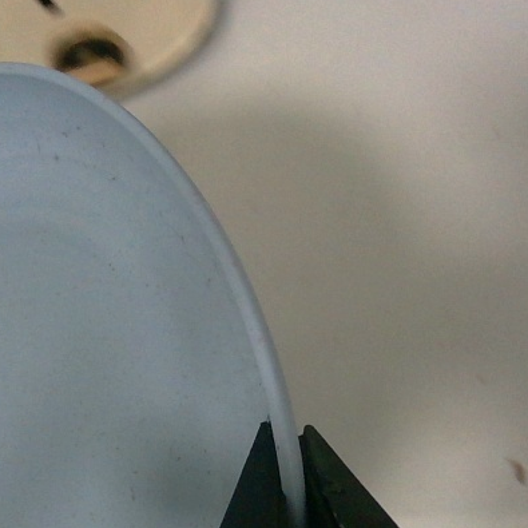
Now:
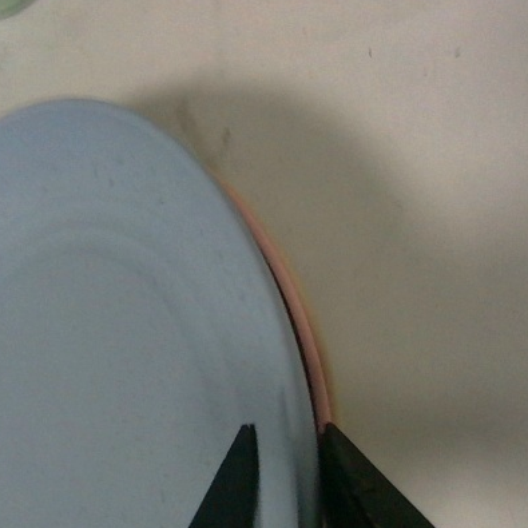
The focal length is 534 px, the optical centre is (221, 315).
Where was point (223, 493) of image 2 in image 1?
on the gripper
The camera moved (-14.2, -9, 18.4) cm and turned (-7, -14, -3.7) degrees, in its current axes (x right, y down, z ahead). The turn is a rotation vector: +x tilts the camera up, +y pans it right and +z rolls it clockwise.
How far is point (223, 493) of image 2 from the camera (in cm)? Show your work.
Match in image 1: it moves with the camera, so can't triangulate
Depth ≈ 7.9 cm
